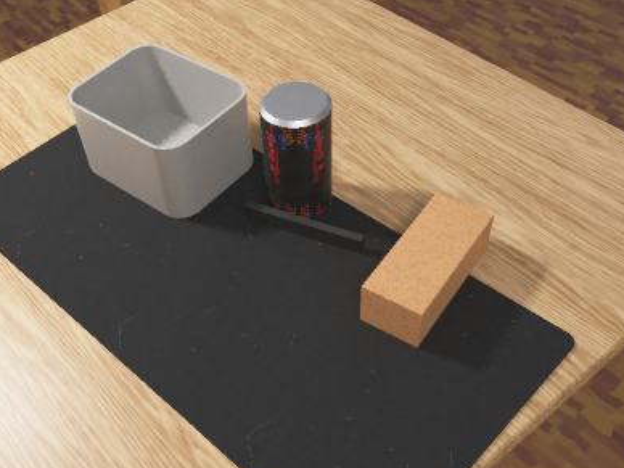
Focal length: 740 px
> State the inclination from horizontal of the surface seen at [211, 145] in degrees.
90 degrees
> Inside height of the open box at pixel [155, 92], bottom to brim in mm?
87 millimeters
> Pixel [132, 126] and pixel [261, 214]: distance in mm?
221 millimeters
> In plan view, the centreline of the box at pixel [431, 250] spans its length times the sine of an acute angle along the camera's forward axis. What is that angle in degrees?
57 degrees
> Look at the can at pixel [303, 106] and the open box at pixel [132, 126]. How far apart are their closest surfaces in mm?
40 millimeters
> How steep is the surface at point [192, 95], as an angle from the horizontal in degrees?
90 degrees
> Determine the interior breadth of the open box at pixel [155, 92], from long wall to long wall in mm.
119 millimeters
